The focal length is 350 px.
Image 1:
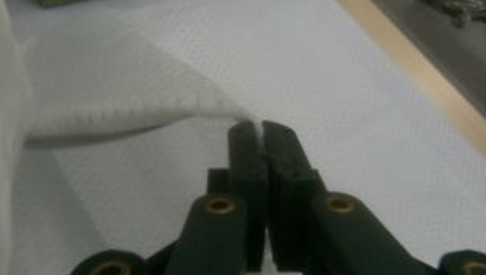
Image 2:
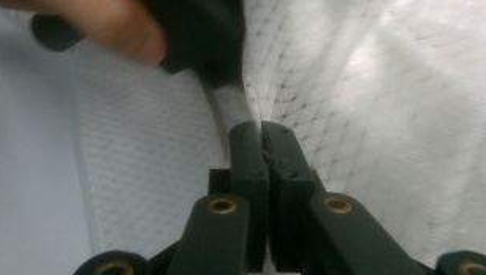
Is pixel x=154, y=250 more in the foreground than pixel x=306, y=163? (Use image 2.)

no

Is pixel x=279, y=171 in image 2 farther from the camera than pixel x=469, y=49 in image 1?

no

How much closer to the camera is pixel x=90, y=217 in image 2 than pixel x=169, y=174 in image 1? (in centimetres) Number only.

4.5

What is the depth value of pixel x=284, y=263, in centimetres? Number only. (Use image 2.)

8.3

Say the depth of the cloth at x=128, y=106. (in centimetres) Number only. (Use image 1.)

22.2

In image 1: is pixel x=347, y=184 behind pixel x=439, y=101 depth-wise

no

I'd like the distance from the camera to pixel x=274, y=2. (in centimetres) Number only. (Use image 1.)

35.7

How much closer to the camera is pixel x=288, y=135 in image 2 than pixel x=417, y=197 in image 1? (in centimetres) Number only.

19.1

